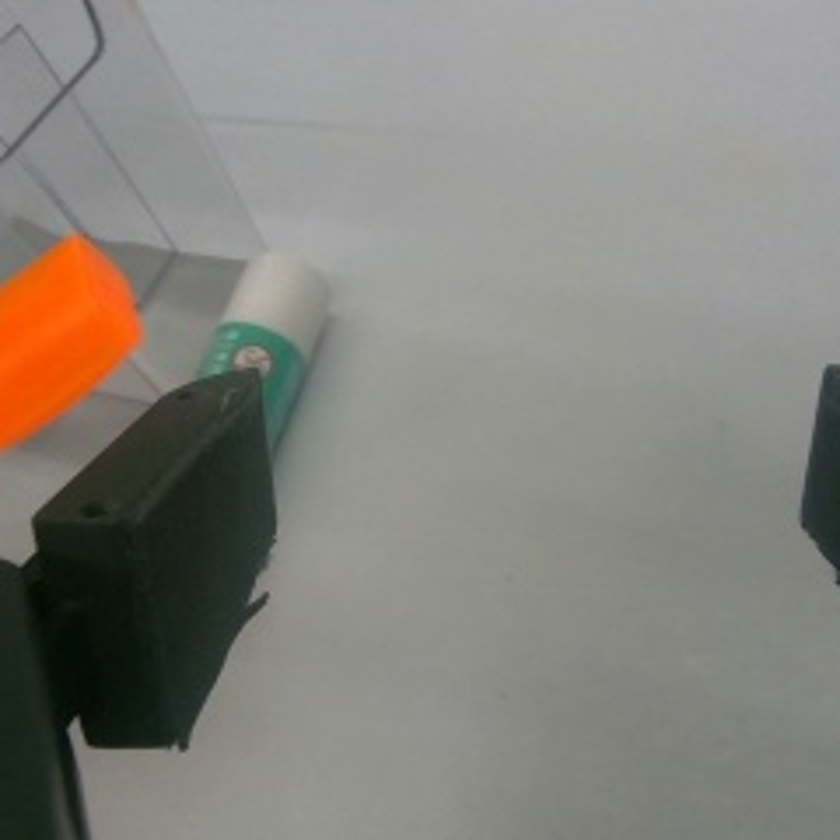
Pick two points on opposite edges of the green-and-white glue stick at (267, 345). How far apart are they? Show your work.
Physical span ≈ 2.4 cm
Opposite edges: (220, 326), (307, 362)
Span in the image = √((307 − 220)² + (362 − 326)²) = 94 px
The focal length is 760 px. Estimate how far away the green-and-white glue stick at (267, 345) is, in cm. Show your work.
Depth = focal length × physical span / span in the image = 760 × 2.4 / 94 = 19.4 cm
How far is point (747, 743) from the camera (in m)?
0.149
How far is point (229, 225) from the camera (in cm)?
21.8
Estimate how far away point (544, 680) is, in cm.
16.1
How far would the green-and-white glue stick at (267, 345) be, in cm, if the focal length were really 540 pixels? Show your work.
Depth = focal length × physical span / span in the image = 540 × 2.4 / 94 = 13.8 cm
